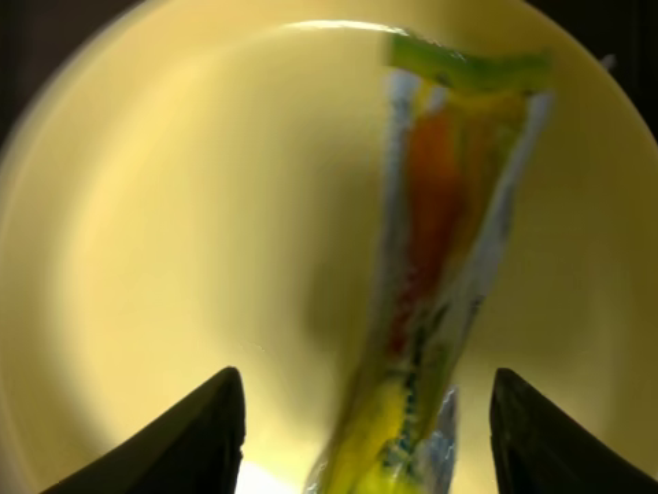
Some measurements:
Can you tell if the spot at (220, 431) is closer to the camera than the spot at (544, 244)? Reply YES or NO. YES
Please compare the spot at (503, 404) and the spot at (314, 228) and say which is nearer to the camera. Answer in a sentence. Looking at the spot at (503, 404) and the spot at (314, 228), what sits nearer the lens is the spot at (503, 404).
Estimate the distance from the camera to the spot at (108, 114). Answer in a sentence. The spot at (108, 114) is at a depth of 13.1 centimetres.
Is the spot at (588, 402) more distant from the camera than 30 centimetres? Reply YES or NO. NO
